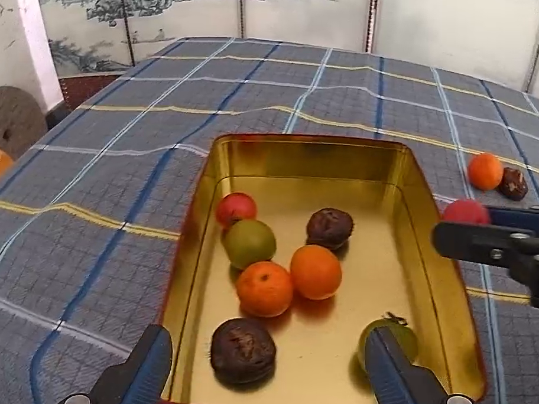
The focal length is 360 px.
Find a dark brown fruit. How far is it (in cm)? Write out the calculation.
Pixel: (243, 346)
Edge pixels: (211, 350), (276, 350)
Apparent size = 276 - 211 = 65 px
Physical size ≈ 3.7 cm
Distance = focal length × physical size / apparent size = 360 × 3.7 / 65 = 20.5 cm
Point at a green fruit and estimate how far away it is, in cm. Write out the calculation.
Pixel: (250, 242)
Edge pixels: (225, 250), (273, 232)
Apparent size = √((273 - 225)² + (250 - 232)²) = 51 px
Physical size ≈ 3.5 cm
Distance = focal length × physical size / apparent size = 360 × 3.5 / 51 = 24.7 cm
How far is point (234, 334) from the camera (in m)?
0.200
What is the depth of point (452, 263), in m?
0.211
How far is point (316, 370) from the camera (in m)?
0.213
